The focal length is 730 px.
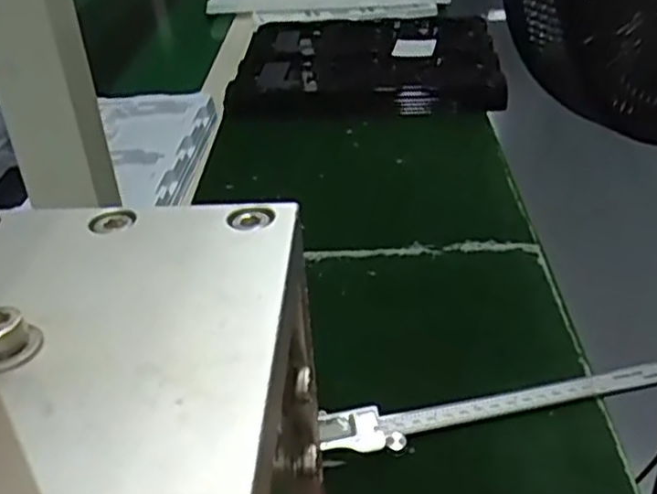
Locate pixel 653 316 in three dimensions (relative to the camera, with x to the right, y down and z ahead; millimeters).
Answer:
(564, 121, 1253)

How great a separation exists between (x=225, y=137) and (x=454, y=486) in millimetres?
471

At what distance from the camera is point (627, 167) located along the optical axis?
962mm

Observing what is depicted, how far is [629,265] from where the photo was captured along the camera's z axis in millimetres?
1171

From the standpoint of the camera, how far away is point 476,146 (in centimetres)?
72.0

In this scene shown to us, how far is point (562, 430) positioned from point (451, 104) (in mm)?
473

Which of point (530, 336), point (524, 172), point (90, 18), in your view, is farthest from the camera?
point (90, 18)

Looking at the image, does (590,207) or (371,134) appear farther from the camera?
(590,207)

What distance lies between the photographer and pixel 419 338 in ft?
1.753

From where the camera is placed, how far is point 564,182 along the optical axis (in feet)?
3.387

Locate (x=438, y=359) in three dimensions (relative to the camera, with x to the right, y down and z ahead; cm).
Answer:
(8.0, 8.2, 53.1)

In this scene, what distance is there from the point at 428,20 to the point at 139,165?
1.764ft

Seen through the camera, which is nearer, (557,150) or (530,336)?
(530,336)

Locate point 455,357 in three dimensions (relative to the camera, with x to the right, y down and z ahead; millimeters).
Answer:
(92, 80, 528)

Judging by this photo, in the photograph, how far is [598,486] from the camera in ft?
1.272

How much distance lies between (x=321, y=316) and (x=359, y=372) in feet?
0.166

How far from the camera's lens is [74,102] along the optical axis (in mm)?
411

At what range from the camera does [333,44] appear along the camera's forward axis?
35.67 inches

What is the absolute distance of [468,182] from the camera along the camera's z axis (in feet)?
2.218

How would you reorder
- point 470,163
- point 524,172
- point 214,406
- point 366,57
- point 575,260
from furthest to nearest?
point 575,260 > point 524,172 > point 366,57 > point 470,163 > point 214,406

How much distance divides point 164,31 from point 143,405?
2.374 metres

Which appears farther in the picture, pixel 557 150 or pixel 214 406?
pixel 557 150

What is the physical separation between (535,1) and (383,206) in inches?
9.29
